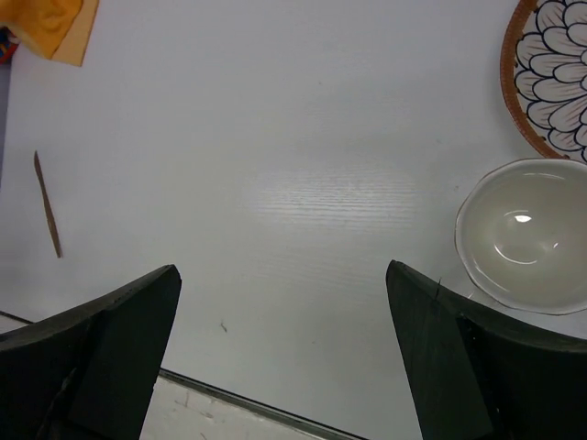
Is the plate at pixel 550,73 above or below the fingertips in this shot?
Above.
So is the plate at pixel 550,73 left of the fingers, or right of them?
Right.
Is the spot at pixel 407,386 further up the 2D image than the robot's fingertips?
No.
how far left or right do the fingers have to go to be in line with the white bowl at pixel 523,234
Right by 18.4cm.
